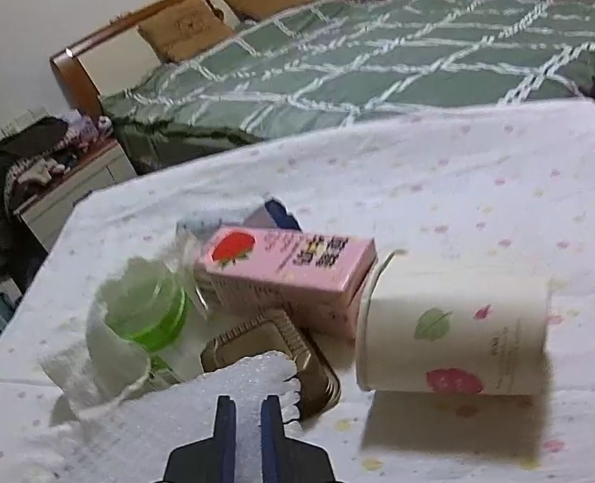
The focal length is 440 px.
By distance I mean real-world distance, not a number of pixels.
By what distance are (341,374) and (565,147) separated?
0.276 metres

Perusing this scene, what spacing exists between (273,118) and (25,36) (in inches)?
65.35

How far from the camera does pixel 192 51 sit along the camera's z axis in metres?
2.131

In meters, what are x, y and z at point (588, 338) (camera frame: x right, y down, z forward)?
(0.162, 0.046, 0.196)

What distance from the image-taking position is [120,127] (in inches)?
77.43

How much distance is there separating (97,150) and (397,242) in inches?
76.00

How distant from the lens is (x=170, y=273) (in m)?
0.241

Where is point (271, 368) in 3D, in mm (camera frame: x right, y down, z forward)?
(-9, 44, 146)

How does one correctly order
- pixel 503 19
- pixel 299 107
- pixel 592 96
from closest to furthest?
1. pixel 592 96
2. pixel 299 107
3. pixel 503 19

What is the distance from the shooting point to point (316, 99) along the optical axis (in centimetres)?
117.6

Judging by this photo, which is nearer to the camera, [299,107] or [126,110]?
[299,107]

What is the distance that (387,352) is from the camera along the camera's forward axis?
0.186 m

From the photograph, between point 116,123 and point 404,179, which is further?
point 116,123

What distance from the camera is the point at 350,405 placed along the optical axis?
0.215 meters

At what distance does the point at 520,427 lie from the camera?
0.569 feet

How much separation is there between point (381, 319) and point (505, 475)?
9.3cm

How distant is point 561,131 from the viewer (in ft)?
1.091

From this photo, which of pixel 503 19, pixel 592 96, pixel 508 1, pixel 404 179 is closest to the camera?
pixel 404 179

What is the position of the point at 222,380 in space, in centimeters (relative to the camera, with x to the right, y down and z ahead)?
(-2.7, 5.0, 14.9)

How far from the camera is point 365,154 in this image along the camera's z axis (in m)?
0.404

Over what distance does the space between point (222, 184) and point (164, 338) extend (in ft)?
0.820

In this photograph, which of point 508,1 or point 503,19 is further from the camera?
point 508,1

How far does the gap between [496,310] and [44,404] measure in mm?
320
